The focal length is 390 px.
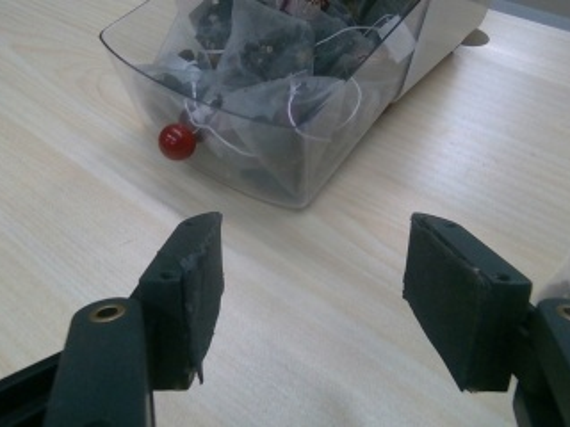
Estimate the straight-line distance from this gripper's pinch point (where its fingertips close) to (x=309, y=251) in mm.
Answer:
71

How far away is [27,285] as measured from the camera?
162 millimetres

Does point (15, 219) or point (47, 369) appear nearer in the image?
point (47, 369)

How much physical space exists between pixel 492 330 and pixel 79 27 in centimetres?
36.7

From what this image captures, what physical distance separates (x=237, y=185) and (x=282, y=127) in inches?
2.24

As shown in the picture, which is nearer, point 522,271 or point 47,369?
point 47,369

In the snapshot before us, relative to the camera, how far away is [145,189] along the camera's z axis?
0.202m

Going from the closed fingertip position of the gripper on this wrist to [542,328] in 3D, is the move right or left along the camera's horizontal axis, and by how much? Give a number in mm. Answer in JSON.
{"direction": "right", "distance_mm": 36}

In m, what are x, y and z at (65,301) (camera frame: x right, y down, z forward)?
(-0.091, 0.037, 0.158)

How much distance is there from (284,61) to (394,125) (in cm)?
9.8

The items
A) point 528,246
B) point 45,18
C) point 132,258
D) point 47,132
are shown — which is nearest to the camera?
point 132,258

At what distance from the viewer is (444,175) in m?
0.225

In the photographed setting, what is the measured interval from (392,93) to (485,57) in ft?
0.520

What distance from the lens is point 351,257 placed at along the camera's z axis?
0.183 m

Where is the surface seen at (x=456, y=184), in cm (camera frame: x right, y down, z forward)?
(9.7, -1.7, 22.1)

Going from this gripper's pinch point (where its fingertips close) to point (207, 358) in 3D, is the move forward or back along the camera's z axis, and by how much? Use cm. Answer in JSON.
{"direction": "forward", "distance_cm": 3.5}

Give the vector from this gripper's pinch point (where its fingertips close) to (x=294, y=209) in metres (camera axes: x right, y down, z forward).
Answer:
(-0.002, -0.009, 0.087)

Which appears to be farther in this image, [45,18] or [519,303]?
[45,18]

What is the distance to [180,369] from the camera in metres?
0.073

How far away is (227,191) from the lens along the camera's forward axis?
0.205 m

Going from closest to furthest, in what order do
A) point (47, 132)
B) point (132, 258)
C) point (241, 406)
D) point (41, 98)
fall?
point (241, 406) < point (132, 258) < point (47, 132) < point (41, 98)

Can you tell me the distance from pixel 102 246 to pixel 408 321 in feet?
0.460

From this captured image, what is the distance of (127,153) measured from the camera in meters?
0.218

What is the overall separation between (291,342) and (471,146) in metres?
0.173

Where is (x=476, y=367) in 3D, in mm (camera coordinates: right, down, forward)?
(37, 29, 74)

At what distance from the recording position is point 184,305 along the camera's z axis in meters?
0.070

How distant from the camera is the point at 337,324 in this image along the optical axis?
160 millimetres
